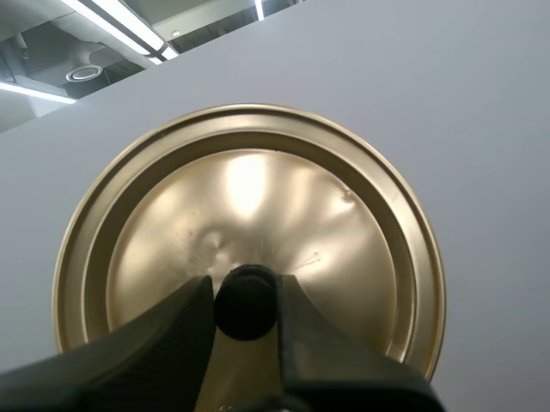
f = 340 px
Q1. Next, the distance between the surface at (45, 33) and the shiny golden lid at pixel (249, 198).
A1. Close to 297.8 centimetres.

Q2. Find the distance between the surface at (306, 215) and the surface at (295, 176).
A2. I get 1.9 centimetres.

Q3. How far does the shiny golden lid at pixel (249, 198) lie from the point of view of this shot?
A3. Depth: 15.9 centimetres.

